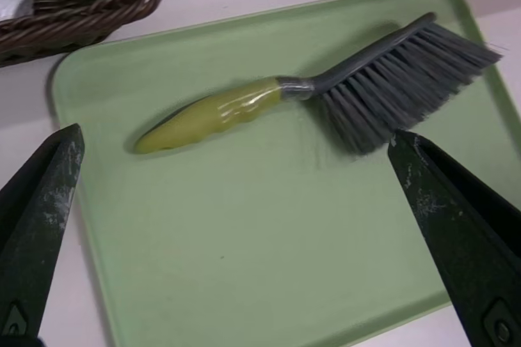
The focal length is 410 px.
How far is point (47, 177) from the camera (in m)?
0.097
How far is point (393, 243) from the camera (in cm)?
32.8
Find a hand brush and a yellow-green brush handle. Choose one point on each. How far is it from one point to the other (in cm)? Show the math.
Hand brush: at (395, 82), depth ≈ 31.5 cm
Yellow-green brush handle: at (233, 107), depth ≈ 30.5 cm
Difference across the image ≈ 12.7 cm
Depth difference = 31.5 - 30.5 = 1.0 cm
Distance = √(difference across the image² + depth difference²) = √(12.7² + 1.0²) = 12.7 cm
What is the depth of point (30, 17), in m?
0.223
